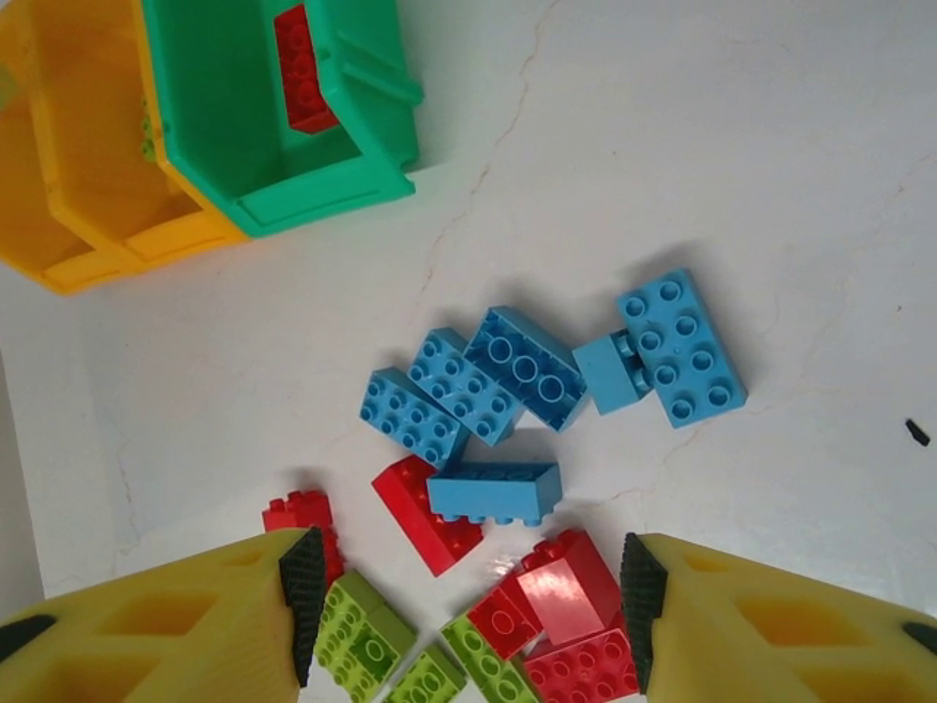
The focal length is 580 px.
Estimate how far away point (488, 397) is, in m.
0.296
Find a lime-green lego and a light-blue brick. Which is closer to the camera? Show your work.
Lime-green lego: at (434, 680), depth: about 34.7 cm
Light-blue brick: at (476, 491), depth: about 29.2 cm
Depths: 29.2 < 34.7
Closer to the camera: light-blue brick
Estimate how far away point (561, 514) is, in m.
0.304
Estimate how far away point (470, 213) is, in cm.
31.0
